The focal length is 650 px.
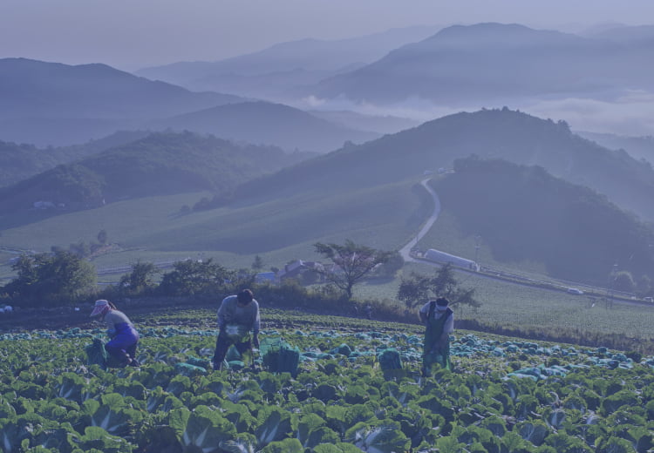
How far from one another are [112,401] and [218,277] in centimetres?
3283

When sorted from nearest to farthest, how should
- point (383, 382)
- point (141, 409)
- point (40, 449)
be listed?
point (40, 449) < point (141, 409) < point (383, 382)

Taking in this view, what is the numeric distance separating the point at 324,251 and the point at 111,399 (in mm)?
41295

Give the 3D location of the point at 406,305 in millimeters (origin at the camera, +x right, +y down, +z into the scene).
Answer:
(5659, 5597, 46031)

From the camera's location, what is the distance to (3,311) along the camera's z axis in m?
34.7

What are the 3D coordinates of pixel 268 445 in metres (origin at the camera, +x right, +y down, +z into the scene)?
(-0.71, 2.65, 7.83)

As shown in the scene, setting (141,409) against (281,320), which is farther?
(281,320)

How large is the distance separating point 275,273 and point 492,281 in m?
26.2

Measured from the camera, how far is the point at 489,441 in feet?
27.3

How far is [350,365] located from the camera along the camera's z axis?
14.0 m

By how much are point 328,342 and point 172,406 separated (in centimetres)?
1015

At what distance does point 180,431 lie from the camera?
8320 mm

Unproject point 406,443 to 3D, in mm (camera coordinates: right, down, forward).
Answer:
(1027, 2800, 8352)

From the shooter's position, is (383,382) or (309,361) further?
(309,361)

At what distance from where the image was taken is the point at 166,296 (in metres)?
38.1

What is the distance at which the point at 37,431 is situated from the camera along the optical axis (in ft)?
26.4

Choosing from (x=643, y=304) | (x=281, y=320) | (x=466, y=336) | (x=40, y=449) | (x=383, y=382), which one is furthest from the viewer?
(x=643, y=304)

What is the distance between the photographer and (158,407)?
9703 millimetres

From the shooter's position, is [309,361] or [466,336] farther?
[466,336]

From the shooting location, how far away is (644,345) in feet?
102

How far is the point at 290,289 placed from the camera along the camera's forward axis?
130 ft

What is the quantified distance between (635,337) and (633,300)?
3840cm

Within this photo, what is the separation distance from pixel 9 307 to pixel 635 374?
31888 millimetres
